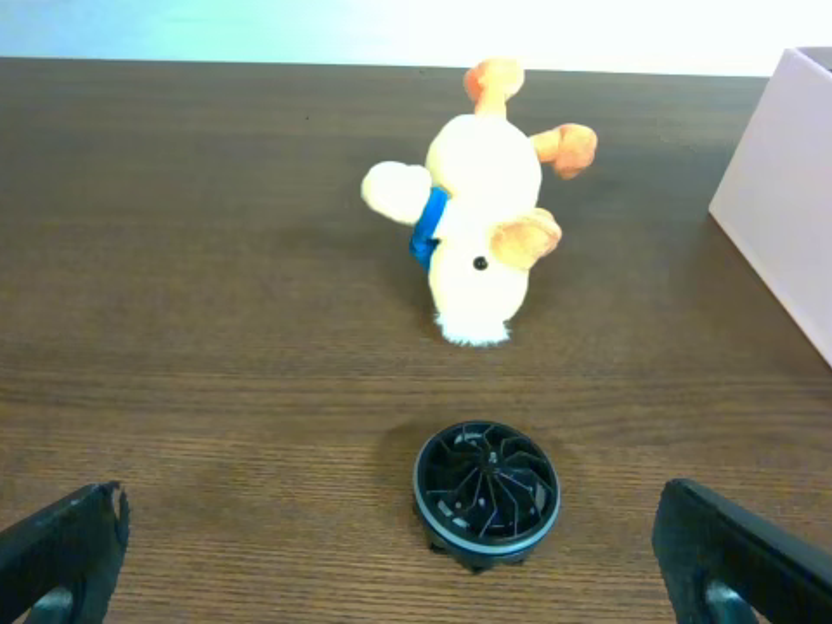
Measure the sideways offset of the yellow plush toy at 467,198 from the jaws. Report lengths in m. Right: 0.036 meters.
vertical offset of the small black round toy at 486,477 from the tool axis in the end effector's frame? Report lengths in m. Down: 0.066 meters.
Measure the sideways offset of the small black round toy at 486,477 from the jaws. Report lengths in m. Right: 0.033 meters.
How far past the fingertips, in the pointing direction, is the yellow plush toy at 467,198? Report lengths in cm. 20.2 centimeters.
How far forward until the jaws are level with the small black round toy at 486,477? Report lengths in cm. 8.1 centimeters.
